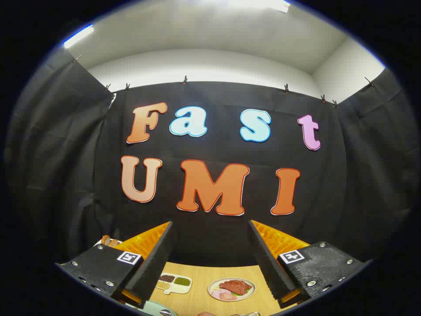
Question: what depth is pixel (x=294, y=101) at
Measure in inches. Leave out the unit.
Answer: 30.4

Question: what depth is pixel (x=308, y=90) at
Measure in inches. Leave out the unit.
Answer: 34.0

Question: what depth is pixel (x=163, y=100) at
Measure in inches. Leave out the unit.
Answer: 32.8

